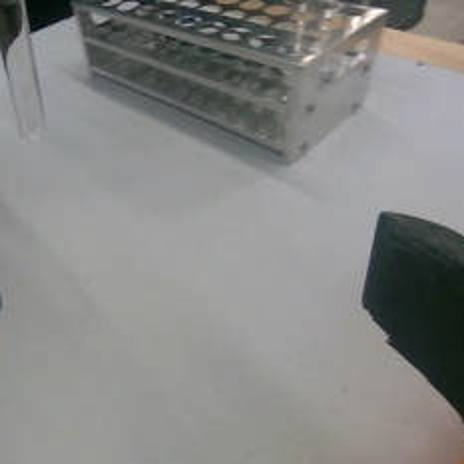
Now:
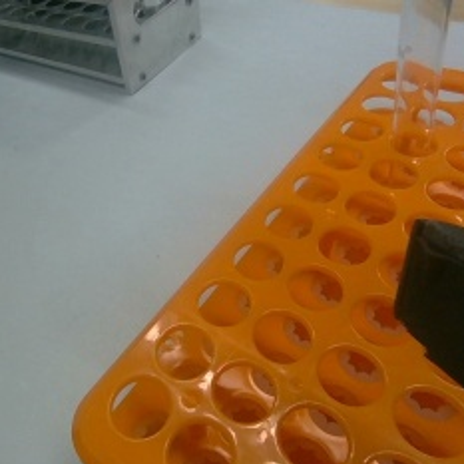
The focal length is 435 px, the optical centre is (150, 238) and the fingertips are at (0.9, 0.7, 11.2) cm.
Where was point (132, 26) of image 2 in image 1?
[310, 96]
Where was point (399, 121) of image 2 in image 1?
out of view
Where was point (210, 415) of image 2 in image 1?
out of view
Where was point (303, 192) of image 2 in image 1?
out of view
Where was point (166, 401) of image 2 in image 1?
out of view
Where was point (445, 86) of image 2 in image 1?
out of view
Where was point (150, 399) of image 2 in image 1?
out of view
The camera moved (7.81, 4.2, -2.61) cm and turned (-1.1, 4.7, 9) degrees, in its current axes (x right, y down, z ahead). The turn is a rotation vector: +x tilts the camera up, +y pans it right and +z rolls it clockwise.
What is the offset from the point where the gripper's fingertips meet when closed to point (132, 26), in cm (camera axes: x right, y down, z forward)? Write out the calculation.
Match in image 1: (310, 96)
Lens distortion: small
Corrected for the turn = (310, 96) rotated by (1.1, -4.7, -9) degrees = (248, 70)
Parallax in x = 248 − 132 = 116 px
Pixels from centre = 248 − 150 = 98 px
Depth = (focal length × move right − pixels from centre × move ahead) / parallax = (435 × 7.81 − 98 × (-2.61)) / 116 = (3397.35 − (-255.78)) / 116 = 3653.13 / 116 = 31.5 cm
Right of the camera = (x − centre x) × depth / focal length = (132 − 150) × 31.5 / 435 = -1.3 cm
Down from the camera = (y − centre y) × depth / focal length = (26 − 238) × 31.5 / 435 = -15.4 cm
From the fingertips = (right, down, depth) − fingertips = (-1.3, -15.4, 31.5) − (0.9, 0.7, 11.2) = (-2.2, -16.1, 20.3) cm
Would closing now pinch that exact spot? no
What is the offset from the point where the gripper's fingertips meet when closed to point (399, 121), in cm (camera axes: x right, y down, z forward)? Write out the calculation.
Match in image 1: out of view, so can't triangulate
Estimated depth ≈ 18.0 cm
Right of the camera = (x − centre x) × depth / focal length = (399 − 150) × 18.0 / 435 = 10.3 cm
Down from the camera = (y − centre y) × depth / focal length = (121 − 238) × 18.0 / 435 = -4.8 cm
From the fingertips = (right, down, depth) − fingertips = (10.3, -4.8, 18.0) − (0.9, 0.7, 11.2) = (9.4, -5.5, 6.8) cm
Would closing now pinch that exact spot? no
